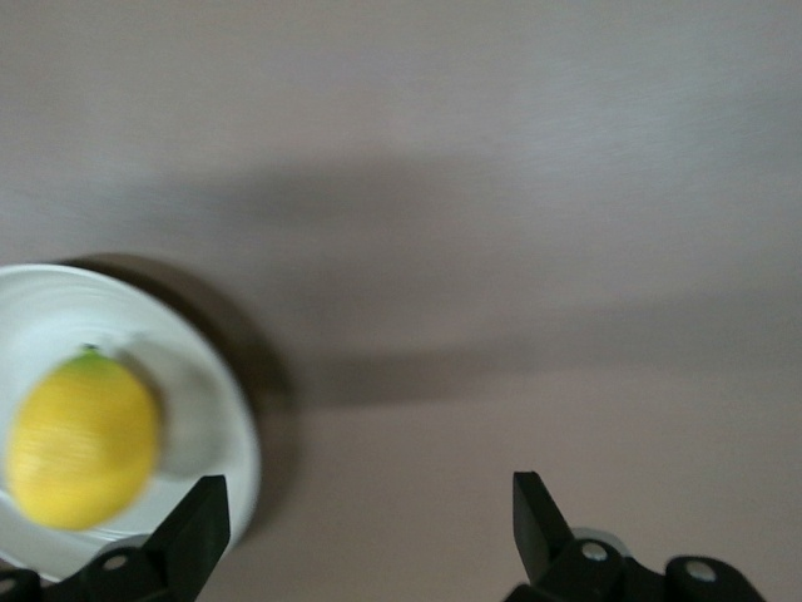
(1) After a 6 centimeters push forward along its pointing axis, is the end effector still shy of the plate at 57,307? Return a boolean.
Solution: true
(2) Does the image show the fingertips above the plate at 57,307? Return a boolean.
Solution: False.
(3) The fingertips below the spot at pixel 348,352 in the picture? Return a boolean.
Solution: True.
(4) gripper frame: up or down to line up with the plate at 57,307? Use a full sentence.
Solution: In the end effector's frame, pointing straight at the plate at 57,307 requires the gripper to move up.
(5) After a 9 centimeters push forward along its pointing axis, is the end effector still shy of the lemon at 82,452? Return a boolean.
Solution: false
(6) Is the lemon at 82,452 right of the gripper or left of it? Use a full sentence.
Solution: To bring the tool in line with the lemon at 82,452, nudge it left.
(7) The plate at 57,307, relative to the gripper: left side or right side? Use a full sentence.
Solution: The side of the gripper that the plate at 57,307 is on is the left.
